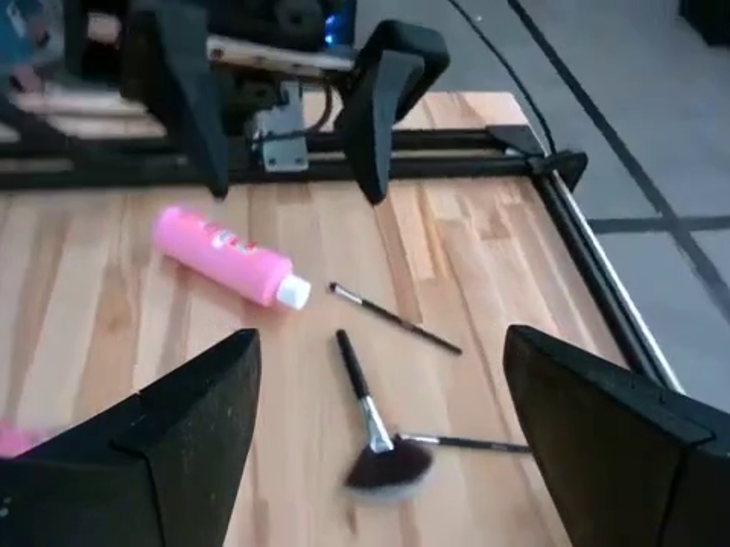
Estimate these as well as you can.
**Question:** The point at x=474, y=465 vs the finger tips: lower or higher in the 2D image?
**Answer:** lower

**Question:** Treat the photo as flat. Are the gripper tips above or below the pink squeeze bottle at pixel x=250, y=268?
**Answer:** below

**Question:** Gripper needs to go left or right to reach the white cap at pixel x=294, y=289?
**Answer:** left

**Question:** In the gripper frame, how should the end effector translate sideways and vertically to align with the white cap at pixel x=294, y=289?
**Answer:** left: 5.9cm, down: 11.8cm

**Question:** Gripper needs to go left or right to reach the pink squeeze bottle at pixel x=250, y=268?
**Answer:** left

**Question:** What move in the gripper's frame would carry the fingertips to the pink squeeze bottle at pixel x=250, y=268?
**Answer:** left: 9.9cm, down: 10.1cm, forward: 32.6cm

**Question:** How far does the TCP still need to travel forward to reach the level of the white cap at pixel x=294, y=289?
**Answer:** 31.9cm

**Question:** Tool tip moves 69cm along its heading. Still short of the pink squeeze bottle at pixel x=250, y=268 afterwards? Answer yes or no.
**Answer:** no

